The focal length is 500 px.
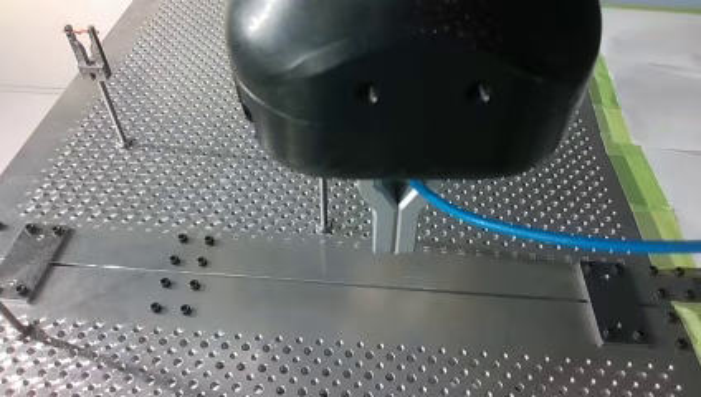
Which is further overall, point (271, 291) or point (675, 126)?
point (675, 126)

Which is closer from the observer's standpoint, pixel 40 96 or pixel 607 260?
pixel 607 260

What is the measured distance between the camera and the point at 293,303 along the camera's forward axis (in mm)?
524

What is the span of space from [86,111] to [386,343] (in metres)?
0.540

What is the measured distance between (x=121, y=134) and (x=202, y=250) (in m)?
0.219

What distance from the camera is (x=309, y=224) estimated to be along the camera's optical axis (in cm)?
59.7

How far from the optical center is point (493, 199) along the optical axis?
63.2 centimetres

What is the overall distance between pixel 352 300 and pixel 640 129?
511 millimetres

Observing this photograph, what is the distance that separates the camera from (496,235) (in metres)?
0.594

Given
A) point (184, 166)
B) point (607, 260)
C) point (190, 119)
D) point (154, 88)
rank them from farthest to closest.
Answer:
point (154, 88)
point (190, 119)
point (184, 166)
point (607, 260)

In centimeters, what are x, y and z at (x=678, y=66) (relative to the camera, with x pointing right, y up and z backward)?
(55.1, 24.2, -85.7)

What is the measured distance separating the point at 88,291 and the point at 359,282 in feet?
0.928

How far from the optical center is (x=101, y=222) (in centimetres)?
58.6

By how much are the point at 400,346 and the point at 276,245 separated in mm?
182

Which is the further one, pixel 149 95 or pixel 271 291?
pixel 149 95

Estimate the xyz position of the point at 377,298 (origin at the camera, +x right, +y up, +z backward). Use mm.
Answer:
(24, -95, -532)

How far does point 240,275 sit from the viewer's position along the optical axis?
0.545 meters

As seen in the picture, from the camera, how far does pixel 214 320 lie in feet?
1.668

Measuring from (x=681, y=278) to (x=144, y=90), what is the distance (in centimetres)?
74.9

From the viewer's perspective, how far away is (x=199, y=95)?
2.462ft

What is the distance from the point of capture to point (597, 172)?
2.193 feet

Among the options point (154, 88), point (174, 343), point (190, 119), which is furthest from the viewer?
point (154, 88)

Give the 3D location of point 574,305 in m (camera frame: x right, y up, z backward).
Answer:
(0.232, -0.101, -0.534)
